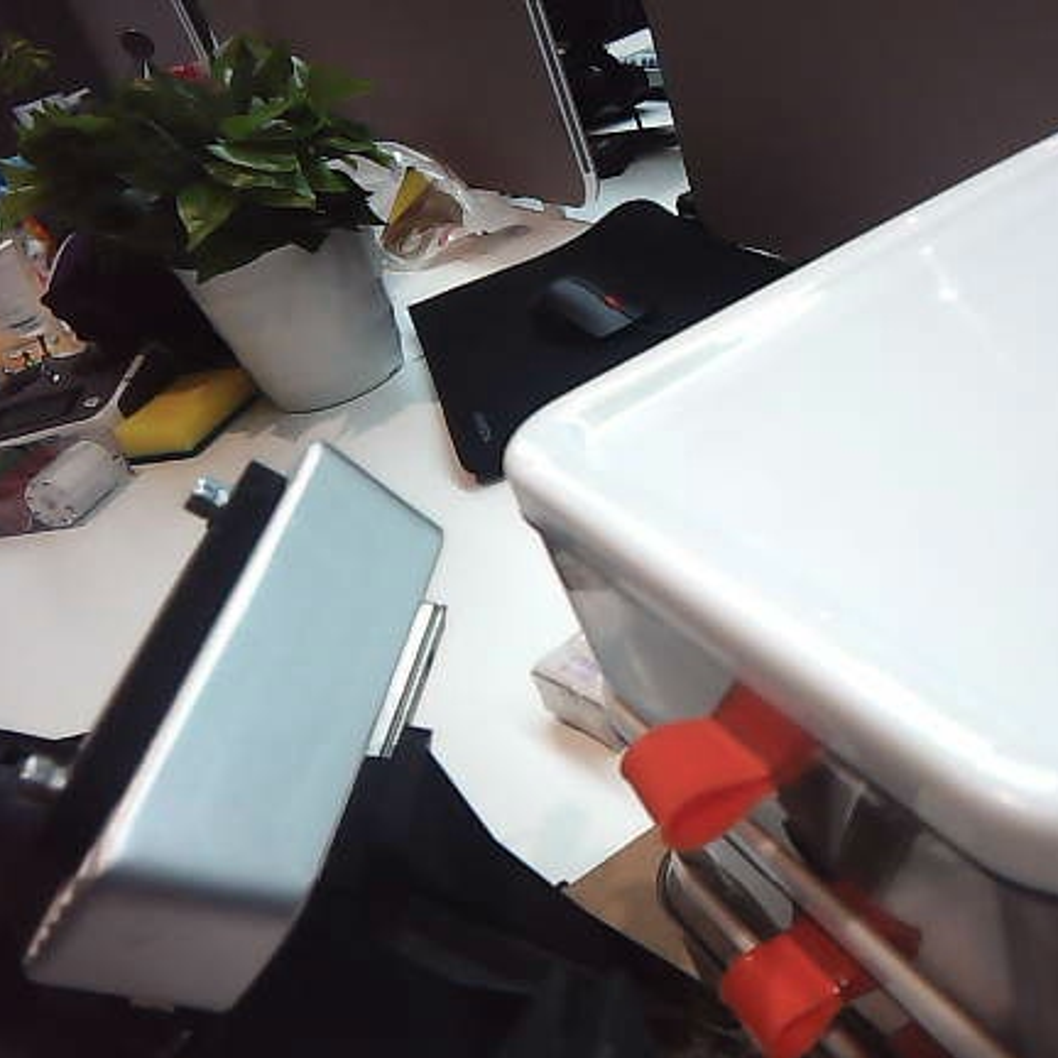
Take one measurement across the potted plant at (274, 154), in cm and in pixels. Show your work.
Physical span: about 19.6 cm
Opposite edges: (184, 285), (332, 72)
Apparent span = sqrt((332 - 184)^2 + (285 - 72)^2) = 259 px
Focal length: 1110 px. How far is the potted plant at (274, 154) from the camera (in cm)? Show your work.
Depth = focal length * physical span / apparent span = 1110 * 19.6 / 259 = 84.0 cm
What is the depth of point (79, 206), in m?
0.807
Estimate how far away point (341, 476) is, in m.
0.159
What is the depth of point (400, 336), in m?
0.978
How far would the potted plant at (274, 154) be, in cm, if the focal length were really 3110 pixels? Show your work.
Depth = focal length * physical span / apparent span = 3110 * 19.6 / 259 = 235.4 cm
